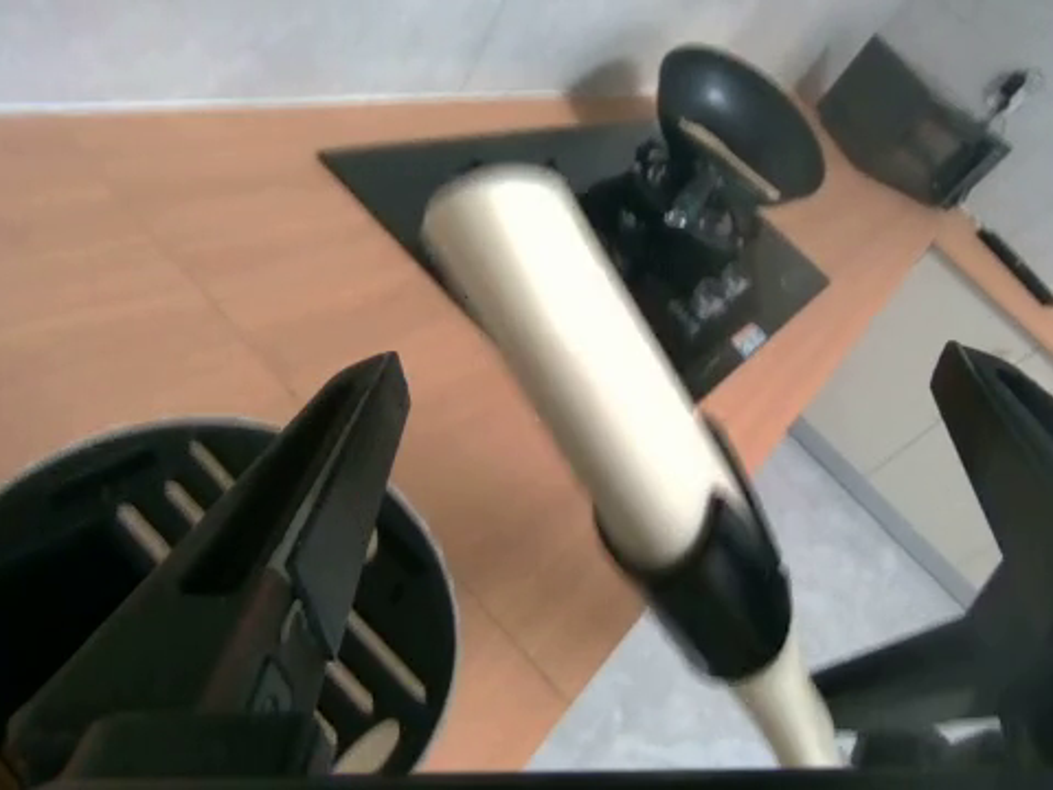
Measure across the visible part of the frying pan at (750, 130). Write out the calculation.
Actual size ~ 27.9 cm
Endpoints: (661, 76), (822, 174)
Size in the image = sqrt((822 - 661)**2 + (174 - 76)**2) = 188 px
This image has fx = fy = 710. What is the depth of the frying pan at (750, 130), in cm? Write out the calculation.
Depth = focal length * actual size / size in the image = 710 * 27.9 / 188 = 105.4 cm
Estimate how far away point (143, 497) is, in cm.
21.1
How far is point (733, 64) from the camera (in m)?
1.055
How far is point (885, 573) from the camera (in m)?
2.100
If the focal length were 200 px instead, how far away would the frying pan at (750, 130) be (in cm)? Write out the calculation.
Depth = focal length * actual size / size in the image = 200 * 27.9 / 188 = 29.7 cm
